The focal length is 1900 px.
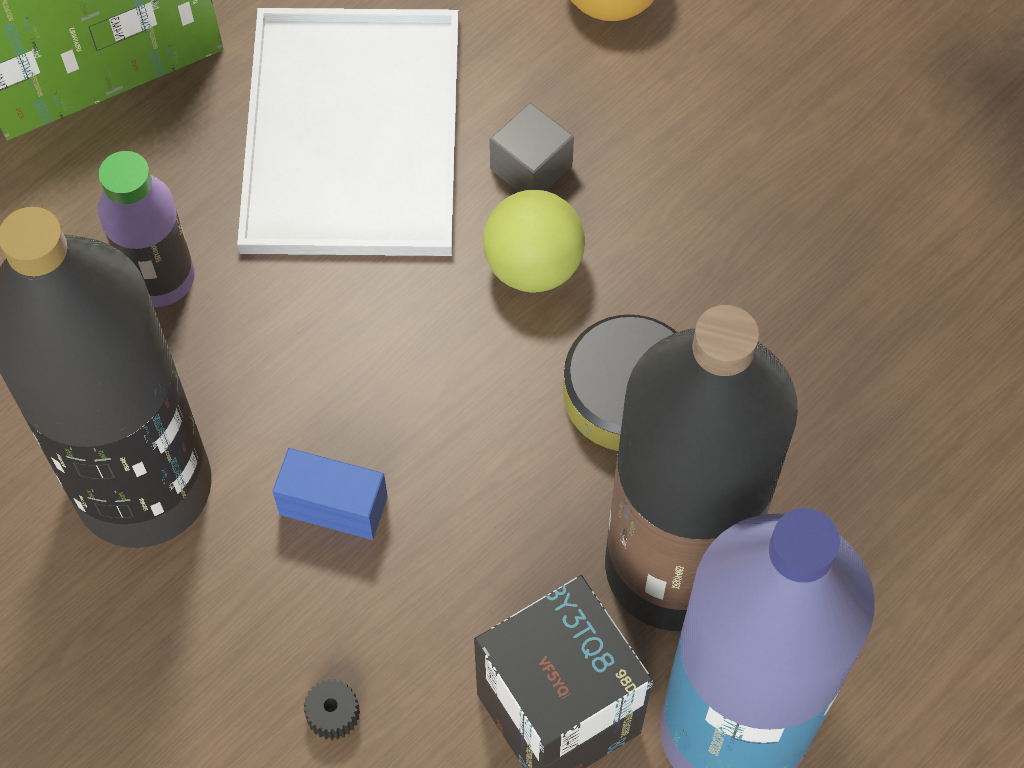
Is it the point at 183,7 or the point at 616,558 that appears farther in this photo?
the point at 183,7

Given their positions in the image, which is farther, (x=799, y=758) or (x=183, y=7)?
(x=183, y=7)

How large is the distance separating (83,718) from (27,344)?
0.923 feet

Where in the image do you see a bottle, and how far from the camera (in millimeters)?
(765,643), 890 millimeters

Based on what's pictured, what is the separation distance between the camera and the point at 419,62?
133.6 centimetres

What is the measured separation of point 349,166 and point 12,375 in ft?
1.254

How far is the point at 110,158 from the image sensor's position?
115.3cm

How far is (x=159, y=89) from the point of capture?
4.364 ft

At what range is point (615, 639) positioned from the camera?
40.98 inches

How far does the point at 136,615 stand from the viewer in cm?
116.2

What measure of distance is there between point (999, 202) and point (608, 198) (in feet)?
0.871

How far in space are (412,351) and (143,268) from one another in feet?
0.591

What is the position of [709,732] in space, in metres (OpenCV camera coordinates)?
(0.105, 0.186, 1.011)

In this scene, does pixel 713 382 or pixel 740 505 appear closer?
pixel 713 382

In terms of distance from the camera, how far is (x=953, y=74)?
1336 mm

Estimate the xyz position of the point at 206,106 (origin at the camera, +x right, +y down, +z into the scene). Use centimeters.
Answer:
(-21.3, -19.3, 132.4)

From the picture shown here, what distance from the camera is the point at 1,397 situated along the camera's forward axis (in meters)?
1.226

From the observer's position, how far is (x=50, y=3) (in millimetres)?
1217
